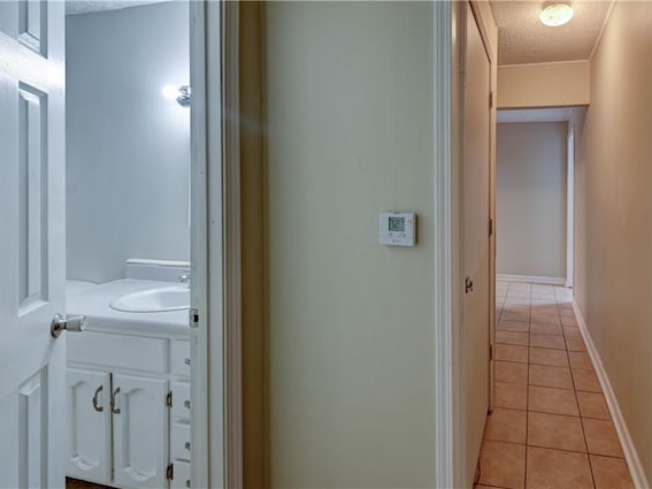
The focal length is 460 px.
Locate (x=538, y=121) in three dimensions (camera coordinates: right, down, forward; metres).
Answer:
(3.02, -1.75, 6.37)

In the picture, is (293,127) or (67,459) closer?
(293,127)

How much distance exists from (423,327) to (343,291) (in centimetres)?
28

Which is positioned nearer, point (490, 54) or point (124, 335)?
point (124, 335)

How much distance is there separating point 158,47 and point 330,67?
1.38 m

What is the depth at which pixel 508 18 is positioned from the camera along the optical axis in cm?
280

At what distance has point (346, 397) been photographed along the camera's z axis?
1479mm

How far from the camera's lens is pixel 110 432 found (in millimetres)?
1889

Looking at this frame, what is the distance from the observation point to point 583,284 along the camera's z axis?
4.22 meters

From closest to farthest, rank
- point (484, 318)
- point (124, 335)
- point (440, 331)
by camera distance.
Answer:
point (440, 331)
point (124, 335)
point (484, 318)

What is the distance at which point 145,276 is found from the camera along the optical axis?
2.49 metres

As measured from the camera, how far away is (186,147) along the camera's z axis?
2.42 meters

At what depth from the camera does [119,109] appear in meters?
2.47

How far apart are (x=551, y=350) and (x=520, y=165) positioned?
3.65 m

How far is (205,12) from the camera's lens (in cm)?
135

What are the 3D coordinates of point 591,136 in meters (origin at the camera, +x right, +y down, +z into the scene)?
(2.13, -0.87, 3.58)

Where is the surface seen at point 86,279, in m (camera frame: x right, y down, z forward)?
(-1.32, 0.19, 2.56)

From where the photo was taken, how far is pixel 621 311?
7.72 feet

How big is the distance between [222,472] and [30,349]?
0.66 metres

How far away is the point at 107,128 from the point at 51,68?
1.41 metres

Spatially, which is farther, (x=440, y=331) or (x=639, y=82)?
(x=639, y=82)

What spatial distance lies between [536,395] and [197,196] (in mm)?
2486

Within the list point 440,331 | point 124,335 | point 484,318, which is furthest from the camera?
point 484,318
